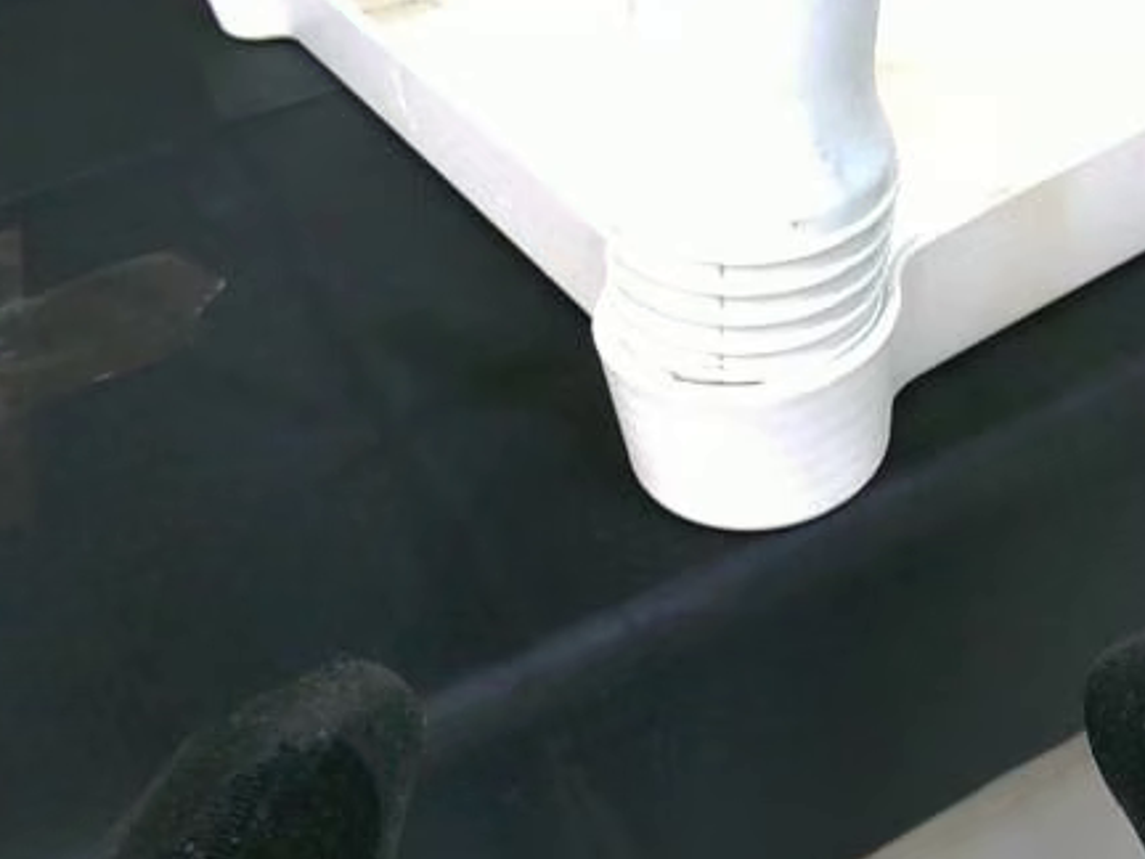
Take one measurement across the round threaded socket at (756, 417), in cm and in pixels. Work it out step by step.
True size ~ 5.7 cm
Edges: (622, 428), (889, 408)
Size in the image = sqrt((889 - 622)**2 + (428 - 408)**2) = 268 px
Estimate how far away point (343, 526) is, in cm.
25.9
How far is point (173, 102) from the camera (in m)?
0.431
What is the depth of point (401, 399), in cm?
28.7
